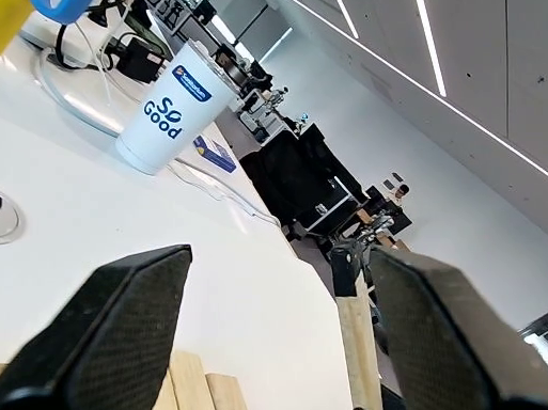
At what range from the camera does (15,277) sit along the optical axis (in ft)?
0.688

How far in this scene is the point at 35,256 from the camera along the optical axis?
9.18 inches

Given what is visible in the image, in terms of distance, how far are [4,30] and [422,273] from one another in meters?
0.480

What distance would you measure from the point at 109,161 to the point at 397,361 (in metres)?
0.417

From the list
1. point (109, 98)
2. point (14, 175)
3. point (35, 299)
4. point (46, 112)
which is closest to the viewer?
point (35, 299)

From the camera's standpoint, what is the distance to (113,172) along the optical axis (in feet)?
1.307

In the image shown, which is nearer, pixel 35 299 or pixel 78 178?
pixel 35 299

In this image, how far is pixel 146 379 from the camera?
0.070m

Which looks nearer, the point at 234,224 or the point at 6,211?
the point at 6,211

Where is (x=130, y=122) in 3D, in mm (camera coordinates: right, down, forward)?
(-191, -109, 444)

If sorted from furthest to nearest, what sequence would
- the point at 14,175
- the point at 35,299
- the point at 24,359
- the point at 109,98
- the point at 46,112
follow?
the point at 109,98, the point at 46,112, the point at 14,175, the point at 35,299, the point at 24,359

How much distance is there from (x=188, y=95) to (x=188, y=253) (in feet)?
1.184

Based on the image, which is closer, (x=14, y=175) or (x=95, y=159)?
(x=14, y=175)

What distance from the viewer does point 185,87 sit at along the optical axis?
0.413 metres

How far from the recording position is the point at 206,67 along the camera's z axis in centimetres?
40.8

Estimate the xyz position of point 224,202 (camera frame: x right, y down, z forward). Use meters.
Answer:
(-0.096, -0.004, 0.636)

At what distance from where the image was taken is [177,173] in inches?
21.48

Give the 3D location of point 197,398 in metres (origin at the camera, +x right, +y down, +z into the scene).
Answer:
(-0.055, 0.139, 0.222)

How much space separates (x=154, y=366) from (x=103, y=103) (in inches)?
21.32

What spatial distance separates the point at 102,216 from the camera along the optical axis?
1.055 feet

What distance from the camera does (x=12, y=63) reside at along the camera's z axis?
1.327 ft

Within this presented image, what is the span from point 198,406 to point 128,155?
0.339 metres

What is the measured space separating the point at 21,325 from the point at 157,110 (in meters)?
0.302
